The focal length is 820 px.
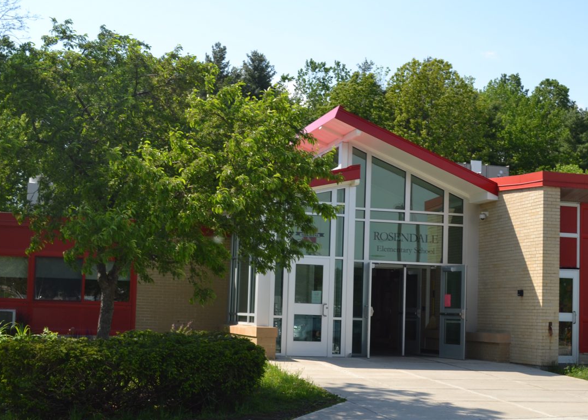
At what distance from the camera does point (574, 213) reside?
19919 mm

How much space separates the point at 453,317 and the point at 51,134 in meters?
12.1

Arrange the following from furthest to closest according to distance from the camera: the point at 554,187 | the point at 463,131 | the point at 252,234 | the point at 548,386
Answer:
the point at 463,131 → the point at 554,187 → the point at 548,386 → the point at 252,234

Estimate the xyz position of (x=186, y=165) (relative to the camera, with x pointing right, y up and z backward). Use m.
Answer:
(-1.61, 0.67, -12.31)

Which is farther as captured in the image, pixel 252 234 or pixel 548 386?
pixel 548 386

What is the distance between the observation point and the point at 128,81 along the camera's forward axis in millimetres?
13332

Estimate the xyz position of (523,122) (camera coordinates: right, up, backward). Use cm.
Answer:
(1620, 616, -5761)

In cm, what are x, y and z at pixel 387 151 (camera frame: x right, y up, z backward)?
(238, 150, -2095)

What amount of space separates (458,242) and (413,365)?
172 inches

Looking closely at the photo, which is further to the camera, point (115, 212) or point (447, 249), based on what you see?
point (447, 249)

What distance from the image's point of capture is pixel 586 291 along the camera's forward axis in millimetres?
19821

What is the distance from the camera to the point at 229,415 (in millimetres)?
11240

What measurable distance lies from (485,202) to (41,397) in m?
14.1

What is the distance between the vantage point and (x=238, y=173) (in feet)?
39.1

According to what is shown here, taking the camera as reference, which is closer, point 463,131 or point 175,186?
point 175,186

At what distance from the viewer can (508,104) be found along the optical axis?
6633 centimetres

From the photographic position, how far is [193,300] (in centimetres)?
1350

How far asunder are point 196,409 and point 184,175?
3300mm

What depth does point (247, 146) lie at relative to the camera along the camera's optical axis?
1188 centimetres

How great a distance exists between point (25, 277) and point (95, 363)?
12.7 meters

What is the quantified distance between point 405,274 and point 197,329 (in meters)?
6.14

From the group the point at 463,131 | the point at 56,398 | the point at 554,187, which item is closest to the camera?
the point at 56,398

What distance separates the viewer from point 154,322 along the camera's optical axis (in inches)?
899
